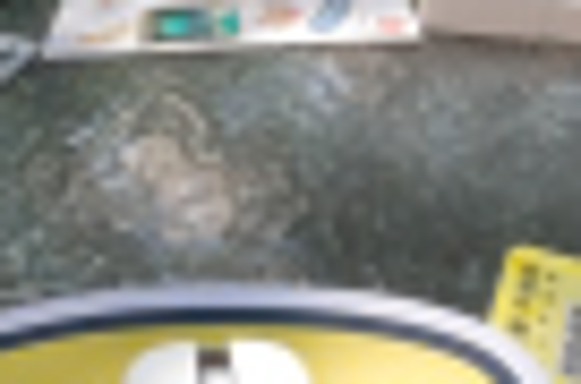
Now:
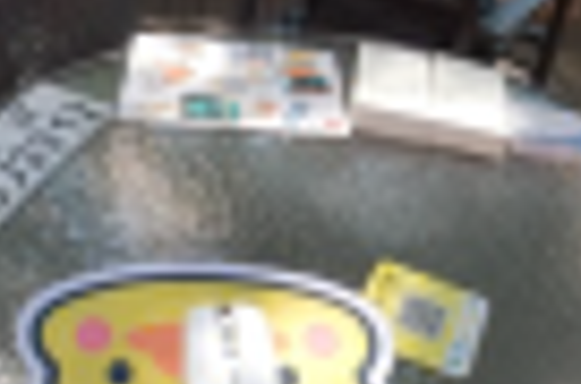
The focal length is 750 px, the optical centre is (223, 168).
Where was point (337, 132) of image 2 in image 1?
[400, 34]
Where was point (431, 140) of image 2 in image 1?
[553, 36]
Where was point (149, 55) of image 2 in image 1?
out of view
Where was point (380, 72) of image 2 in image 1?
out of view
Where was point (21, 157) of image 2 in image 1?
out of view
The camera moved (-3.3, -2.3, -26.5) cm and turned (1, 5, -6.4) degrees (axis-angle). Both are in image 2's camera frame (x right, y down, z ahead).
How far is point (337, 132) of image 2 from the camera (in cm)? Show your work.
Same point in image 1: (400, 34)
Lens distortion: small
Corrected for the turn = (400, 34) rotated by (-1, -5, 6.4) degrees = (345, 66)
Parallax in y = 66 − 132 = -66 px
Pixels from centre = 66 − 168 = -102 px
Depth = (focal length × move down − pixels from centre × move ahead) ÷ parallax = (750 × (-2.3) − (-102) × (-26.5)) ÷ (-66) = (-1725 − 2703) ÷ (-66) = -4428 ÷ (-66) = 67.1 cm
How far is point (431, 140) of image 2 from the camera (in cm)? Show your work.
Same point in image 1: (553, 36)
Lens distortion: too large to triangulate
Estimated depth ≈ 66.8 cm
